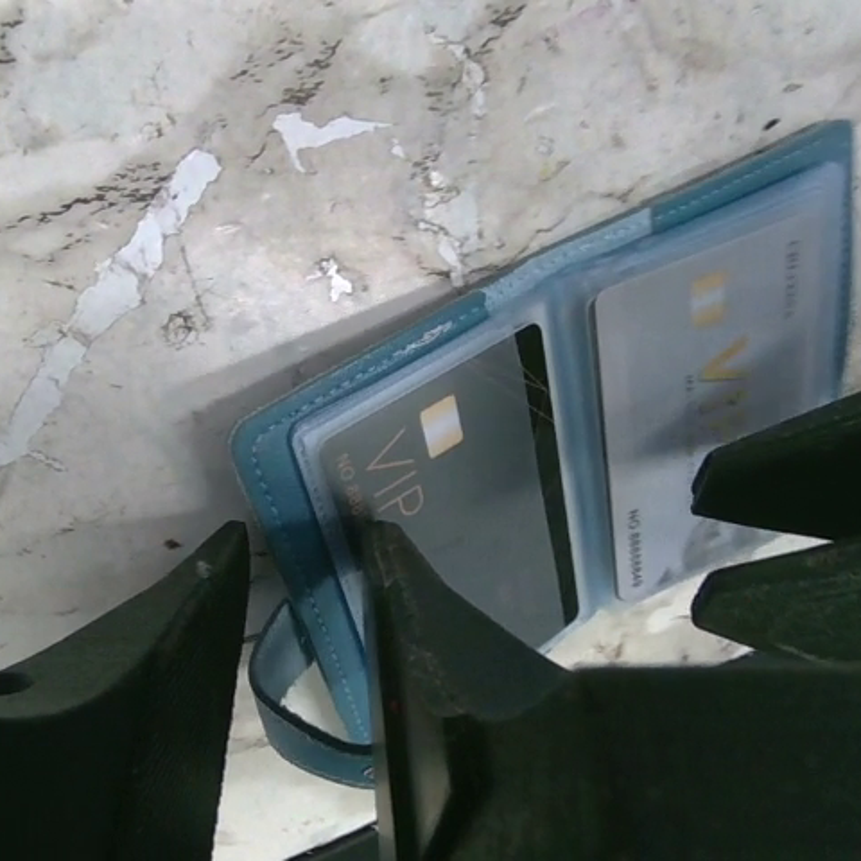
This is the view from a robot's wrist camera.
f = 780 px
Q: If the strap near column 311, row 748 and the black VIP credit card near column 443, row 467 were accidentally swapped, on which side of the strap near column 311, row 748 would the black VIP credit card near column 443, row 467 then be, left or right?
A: left
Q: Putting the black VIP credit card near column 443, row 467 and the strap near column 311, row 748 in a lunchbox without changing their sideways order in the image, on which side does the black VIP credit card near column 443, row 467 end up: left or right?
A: right
